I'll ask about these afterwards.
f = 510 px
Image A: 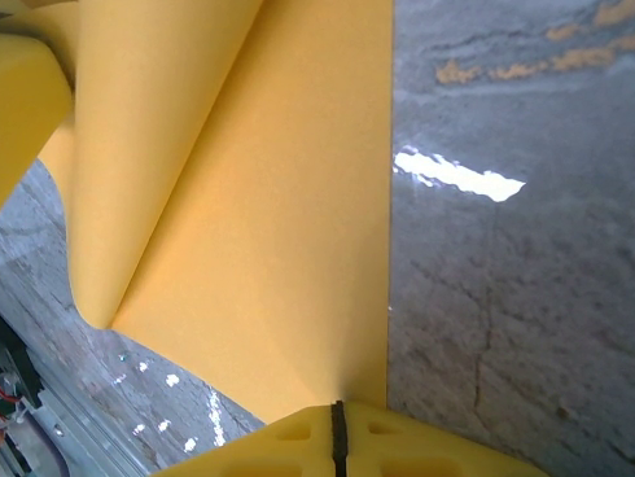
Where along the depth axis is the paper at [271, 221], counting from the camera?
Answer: Approx. 0.085 m.
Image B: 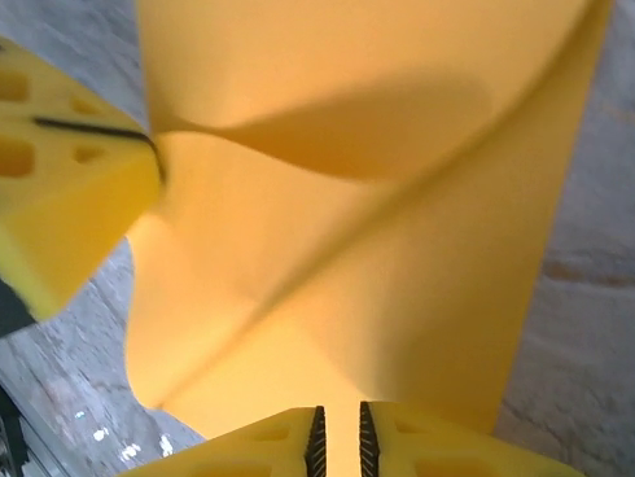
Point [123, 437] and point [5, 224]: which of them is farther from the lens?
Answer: Point [123, 437].
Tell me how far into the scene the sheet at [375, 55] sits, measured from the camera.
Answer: Approx. 0.079 m.
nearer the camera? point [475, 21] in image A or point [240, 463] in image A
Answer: Point [475, 21] in image A.
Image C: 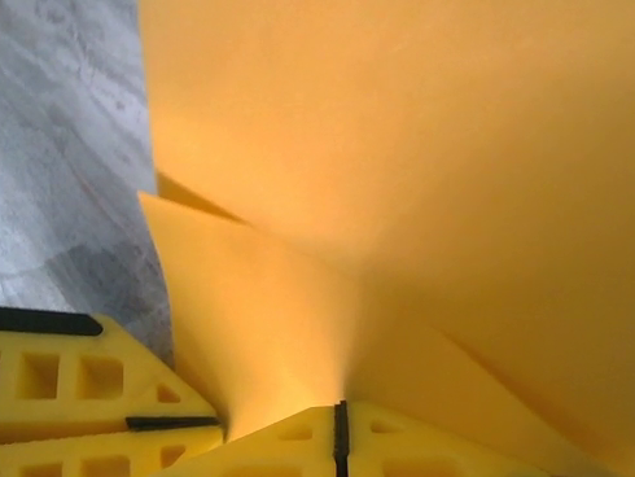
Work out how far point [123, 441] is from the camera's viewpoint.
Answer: Approx. 0.111 m.
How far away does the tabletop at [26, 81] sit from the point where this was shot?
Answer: Approx. 0.137 m.
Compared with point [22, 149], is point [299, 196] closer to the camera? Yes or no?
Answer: Yes.
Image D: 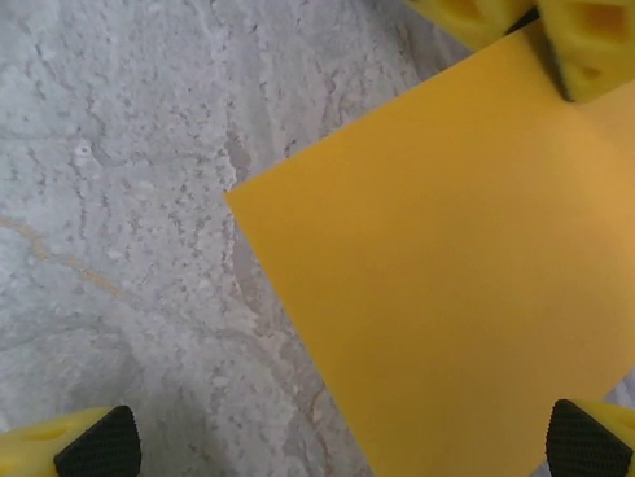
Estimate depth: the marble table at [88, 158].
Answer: Approx. 0.125 m.
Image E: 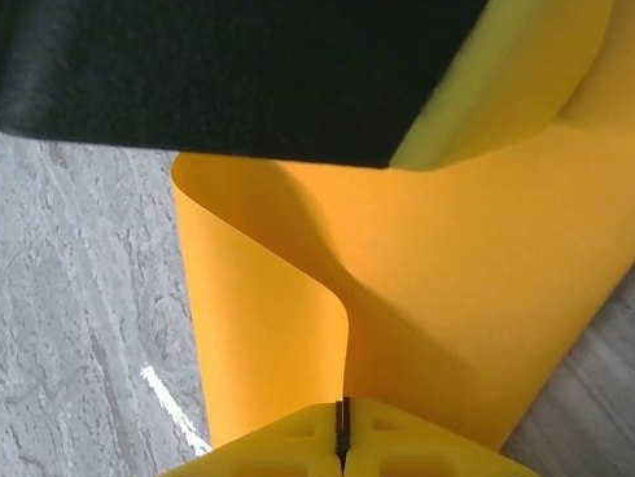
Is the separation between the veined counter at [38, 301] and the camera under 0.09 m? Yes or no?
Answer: No.
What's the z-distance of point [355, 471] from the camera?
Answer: Approx. 0.066 m.
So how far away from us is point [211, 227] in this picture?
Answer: Approx. 0.113 m.
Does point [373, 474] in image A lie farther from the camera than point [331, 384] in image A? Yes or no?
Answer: No.
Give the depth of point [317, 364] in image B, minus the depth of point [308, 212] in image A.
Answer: 0.030 m.
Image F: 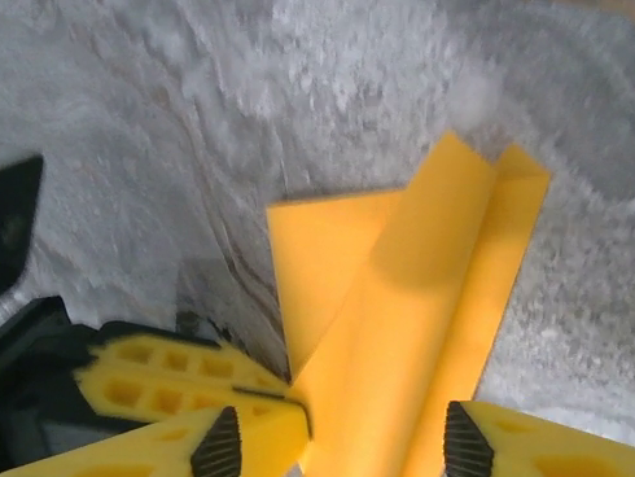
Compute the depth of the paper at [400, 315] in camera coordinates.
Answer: Approx. 0.114 m.
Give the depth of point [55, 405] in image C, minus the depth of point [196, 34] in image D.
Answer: -0.031 m.
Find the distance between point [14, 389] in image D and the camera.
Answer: Approx. 0.109 m.
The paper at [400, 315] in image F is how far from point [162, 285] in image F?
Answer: Approx. 0.116 m.
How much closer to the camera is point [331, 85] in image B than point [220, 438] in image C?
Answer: 0.039 m.
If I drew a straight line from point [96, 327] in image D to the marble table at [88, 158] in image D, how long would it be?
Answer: Approx. 0.041 m.
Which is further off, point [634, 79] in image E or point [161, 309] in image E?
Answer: Point [161, 309] in image E.
